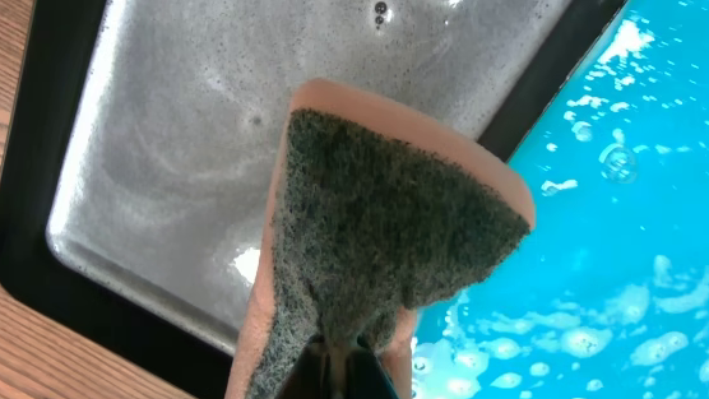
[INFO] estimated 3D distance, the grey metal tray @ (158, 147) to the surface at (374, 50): 5 inches.
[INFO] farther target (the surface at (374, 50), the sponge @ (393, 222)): The surface at (374, 50).
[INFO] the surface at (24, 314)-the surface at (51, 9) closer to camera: The surface at (51, 9).
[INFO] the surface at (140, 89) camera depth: 8 inches.
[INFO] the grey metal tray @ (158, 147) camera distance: 8 inches.
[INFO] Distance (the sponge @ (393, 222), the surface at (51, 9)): 7 inches.
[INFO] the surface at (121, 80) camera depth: 8 inches.
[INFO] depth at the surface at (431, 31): 7 inches.
